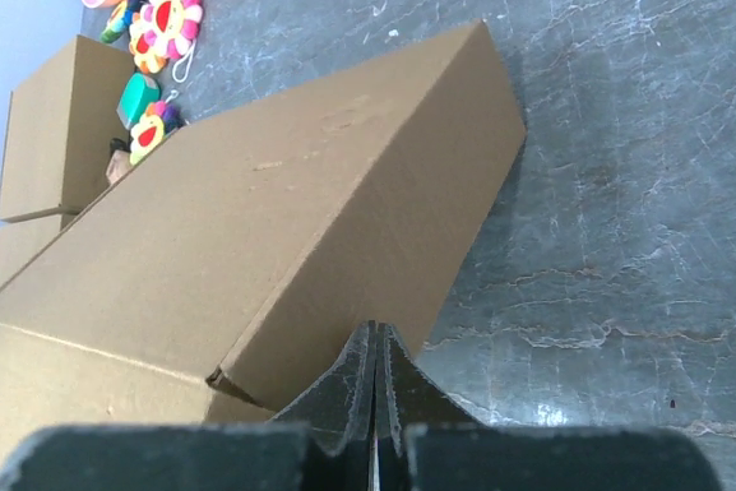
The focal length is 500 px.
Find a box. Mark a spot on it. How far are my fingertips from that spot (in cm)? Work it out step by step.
Where the fingertips would meet: pixel (376, 333), depth ≈ 14.9 cm
Box: pixel (63, 121), depth ≈ 51.3 cm
Ahead = object depth - fingertip depth = 51.3 - 14.9 = 36.4 cm
Right of the fingertips ≈ -33.1 cm
Down from the fingertips ≈ -16.9 cm
Straight-line distance = √(ahead² + right² + down²) = √(36.4² + (-33.1)² + (-16.9)²) = 52.0 cm
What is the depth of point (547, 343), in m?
0.226
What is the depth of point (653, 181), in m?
0.204
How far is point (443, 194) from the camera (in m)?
0.185
